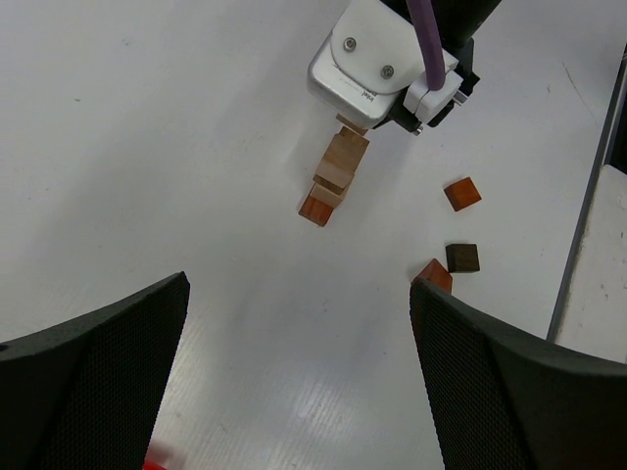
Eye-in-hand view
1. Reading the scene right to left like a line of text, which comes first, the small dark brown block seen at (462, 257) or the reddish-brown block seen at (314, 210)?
the small dark brown block
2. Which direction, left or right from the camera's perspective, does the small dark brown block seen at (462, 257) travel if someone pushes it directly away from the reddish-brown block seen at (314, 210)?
right
